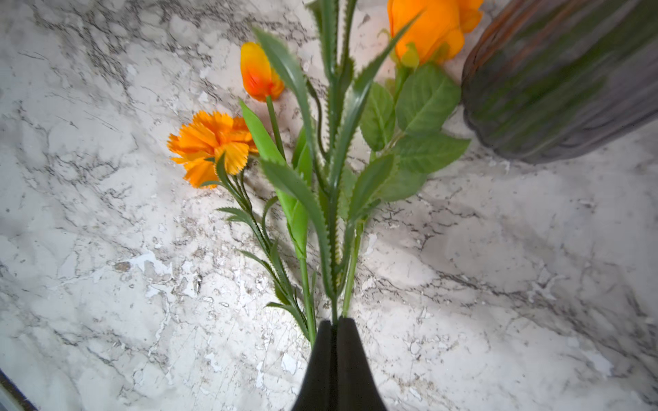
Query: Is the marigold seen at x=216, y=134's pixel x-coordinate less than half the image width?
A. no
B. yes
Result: B
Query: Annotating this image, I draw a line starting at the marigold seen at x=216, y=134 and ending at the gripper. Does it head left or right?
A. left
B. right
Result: B
